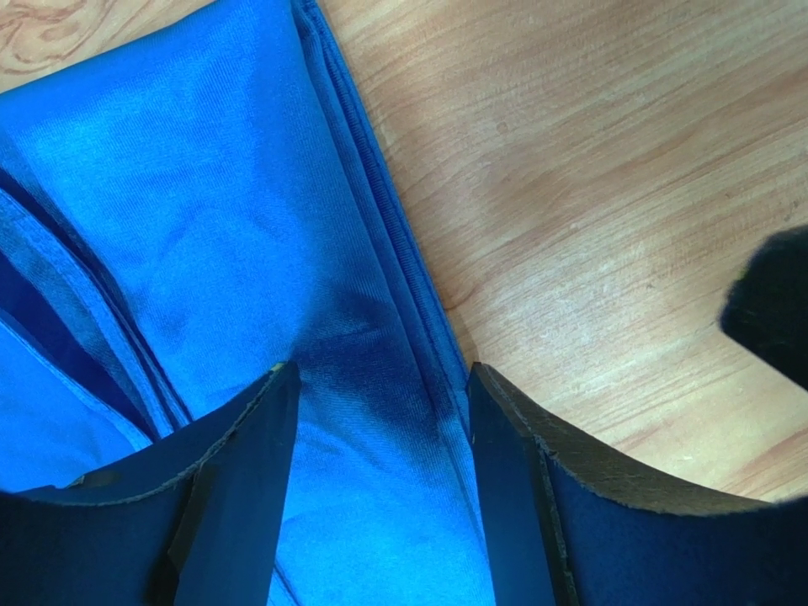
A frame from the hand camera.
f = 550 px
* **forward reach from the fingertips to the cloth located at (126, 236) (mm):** 24
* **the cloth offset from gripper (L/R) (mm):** left by 67
